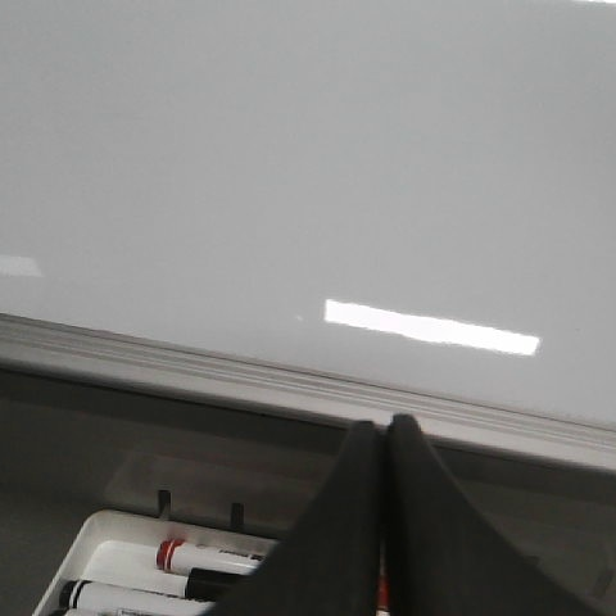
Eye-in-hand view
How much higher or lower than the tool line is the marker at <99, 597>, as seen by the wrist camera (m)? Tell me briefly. Shift 0.182 m down to line up.
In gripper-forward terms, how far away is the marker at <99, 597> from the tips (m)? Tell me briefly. I'd say 0.147 m.
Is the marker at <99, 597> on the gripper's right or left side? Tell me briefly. Left, no doubt.
